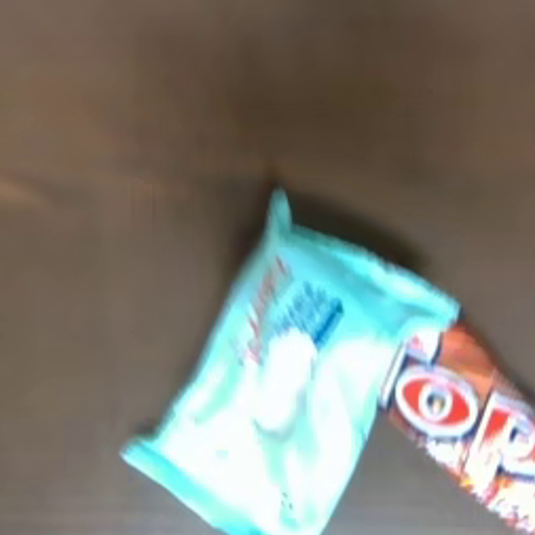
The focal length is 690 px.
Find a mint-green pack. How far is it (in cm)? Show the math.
Position in the image: (250, 451)
Edges: (210, 523), (369, 252)
Apparent span = √((369 − 210)² + (523 − 252)²) = 314 px
Actual span ≈ 12.4 cm
Distance from the camera = focal length × actual span ÷ apparent span = 690 × 12.4 ÷ 314 = 27.2 cm
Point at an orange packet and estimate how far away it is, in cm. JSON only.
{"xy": [453, 402], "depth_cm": 26.2}
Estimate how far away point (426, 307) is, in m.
0.25
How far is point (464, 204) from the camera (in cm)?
30.1
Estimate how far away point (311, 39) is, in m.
0.32
